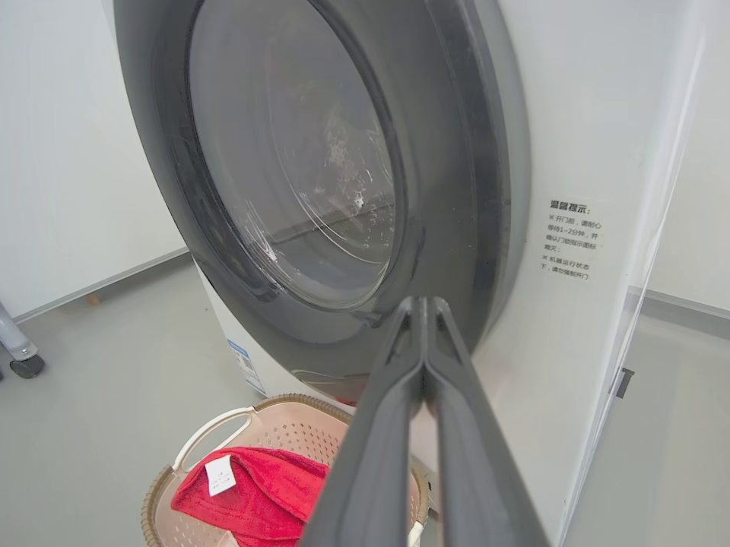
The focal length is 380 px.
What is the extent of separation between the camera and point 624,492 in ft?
1.433

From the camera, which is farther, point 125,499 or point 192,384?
point 192,384

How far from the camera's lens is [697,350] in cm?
61.4

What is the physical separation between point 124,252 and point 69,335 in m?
0.311

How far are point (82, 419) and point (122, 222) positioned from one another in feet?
1.804

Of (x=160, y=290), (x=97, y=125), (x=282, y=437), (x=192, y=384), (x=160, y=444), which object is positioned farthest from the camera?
(x=160, y=290)

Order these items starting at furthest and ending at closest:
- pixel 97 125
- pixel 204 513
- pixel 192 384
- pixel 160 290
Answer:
pixel 160 290 > pixel 97 125 > pixel 192 384 > pixel 204 513

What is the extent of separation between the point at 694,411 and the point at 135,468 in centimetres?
93.8

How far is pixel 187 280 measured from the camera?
1349 mm

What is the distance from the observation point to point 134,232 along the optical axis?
1136 millimetres

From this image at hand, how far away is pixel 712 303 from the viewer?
2.210 ft

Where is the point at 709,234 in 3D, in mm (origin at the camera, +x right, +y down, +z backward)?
(643, -77, -628)

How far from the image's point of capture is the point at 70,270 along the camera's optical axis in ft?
3.601

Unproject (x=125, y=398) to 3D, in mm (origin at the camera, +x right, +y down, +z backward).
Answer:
(-523, 275, -845)

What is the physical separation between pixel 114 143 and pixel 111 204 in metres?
0.159

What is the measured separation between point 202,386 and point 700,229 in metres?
1.059

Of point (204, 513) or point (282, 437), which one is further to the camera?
point (282, 437)

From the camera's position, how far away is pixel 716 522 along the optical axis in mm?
373

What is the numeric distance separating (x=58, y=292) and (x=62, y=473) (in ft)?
2.007

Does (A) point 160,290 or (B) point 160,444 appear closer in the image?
(B) point 160,444

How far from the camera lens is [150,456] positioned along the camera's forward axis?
676 millimetres

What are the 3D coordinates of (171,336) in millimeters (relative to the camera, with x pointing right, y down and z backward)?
(-524, 172, -1054)

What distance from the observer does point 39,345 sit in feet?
3.787
